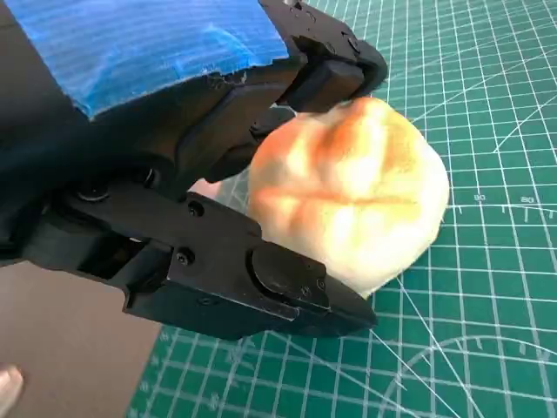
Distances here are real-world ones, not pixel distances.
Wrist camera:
line length the spot at 325,362 to the spot at 529,387	5.8 centimeters.
the spot at 501,78 / the spot at 446,400 distance	15.8 centimeters.
which farther the spot at 501,78 vs the spot at 466,195	The spot at 501,78.
